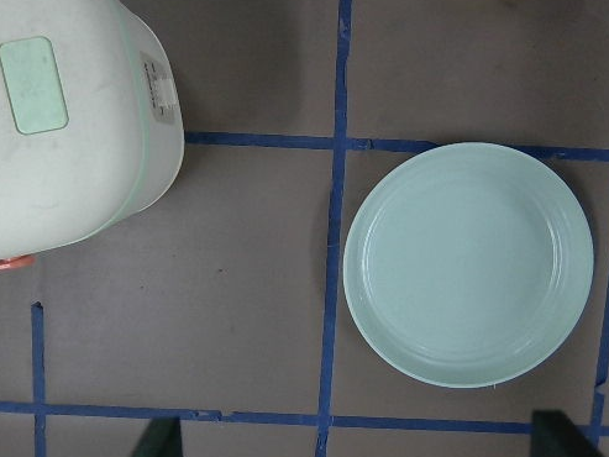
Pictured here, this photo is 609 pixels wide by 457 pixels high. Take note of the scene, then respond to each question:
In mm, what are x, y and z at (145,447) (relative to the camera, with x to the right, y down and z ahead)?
(-36, 49, 130)

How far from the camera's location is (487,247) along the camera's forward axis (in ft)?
1.54

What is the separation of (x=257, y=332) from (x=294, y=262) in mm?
69

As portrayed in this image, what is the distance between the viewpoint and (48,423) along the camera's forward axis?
50.7cm

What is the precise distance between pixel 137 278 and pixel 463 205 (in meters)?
0.28

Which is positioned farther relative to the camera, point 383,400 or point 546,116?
point 383,400

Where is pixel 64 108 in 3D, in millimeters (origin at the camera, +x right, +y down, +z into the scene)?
(-118, -59, 281)

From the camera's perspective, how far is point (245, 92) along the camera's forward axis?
460mm

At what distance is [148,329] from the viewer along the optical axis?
1.615 feet

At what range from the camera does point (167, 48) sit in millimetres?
455

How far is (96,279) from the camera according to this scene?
486 millimetres

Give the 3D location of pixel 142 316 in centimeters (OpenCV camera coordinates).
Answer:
(-13.8, 7.5, 49.1)

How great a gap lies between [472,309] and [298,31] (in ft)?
0.88

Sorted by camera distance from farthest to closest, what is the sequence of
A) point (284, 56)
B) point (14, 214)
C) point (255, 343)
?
1. point (255, 343)
2. point (284, 56)
3. point (14, 214)

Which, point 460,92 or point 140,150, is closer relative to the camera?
point 140,150

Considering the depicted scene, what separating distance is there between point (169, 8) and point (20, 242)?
9.37 inches

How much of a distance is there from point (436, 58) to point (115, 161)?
0.28m

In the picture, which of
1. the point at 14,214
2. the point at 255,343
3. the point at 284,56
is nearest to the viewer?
the point at 14,214

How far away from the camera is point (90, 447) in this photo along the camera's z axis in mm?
510

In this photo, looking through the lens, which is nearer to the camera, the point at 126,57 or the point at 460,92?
the point at 126,57

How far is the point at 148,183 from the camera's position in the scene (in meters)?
0.34

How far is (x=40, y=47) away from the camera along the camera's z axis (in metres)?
0.28

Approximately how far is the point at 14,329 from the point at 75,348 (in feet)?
0.18
